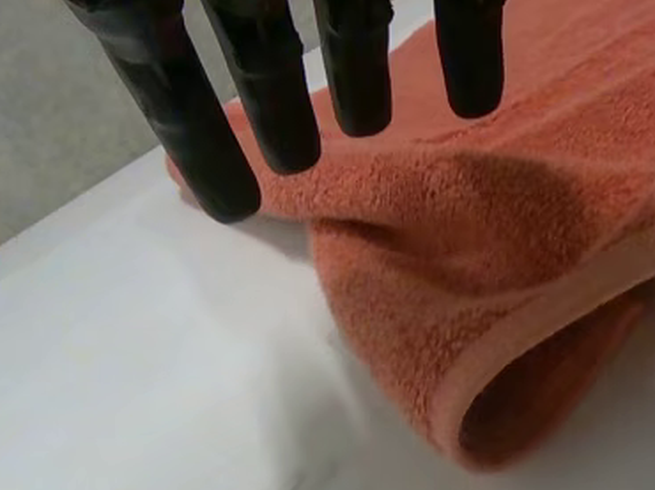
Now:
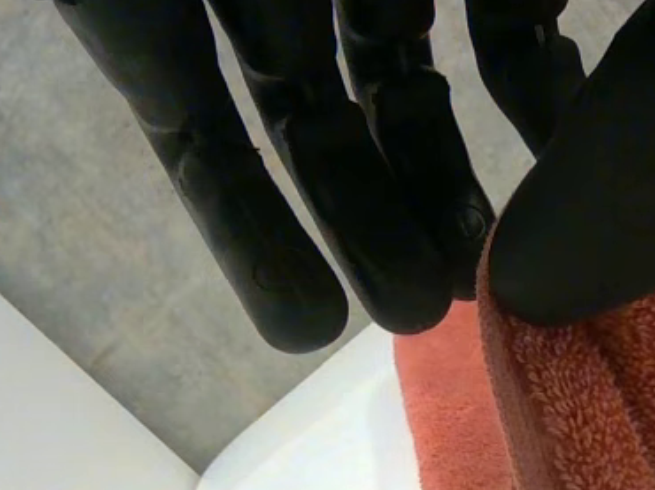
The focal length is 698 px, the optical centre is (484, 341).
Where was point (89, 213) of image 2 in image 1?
out of view
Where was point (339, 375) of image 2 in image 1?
[84, 213]
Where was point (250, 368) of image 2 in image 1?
out of view
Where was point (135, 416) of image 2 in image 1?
out of view
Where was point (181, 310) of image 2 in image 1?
out of view
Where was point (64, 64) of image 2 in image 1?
out of view
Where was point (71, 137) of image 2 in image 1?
out of view
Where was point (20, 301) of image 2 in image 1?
out of view
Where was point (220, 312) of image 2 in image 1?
out of view
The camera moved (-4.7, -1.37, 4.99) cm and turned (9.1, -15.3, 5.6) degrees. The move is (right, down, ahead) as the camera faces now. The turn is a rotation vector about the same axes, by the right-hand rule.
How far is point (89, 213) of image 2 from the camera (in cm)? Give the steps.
Same point in image 1: out of view, so can't triangulate
Depth ≈ 59.8 cm
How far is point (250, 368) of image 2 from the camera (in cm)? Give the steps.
Same point in image 1: out of view, so can't triangulate
Depth ≈ 66.0 cm
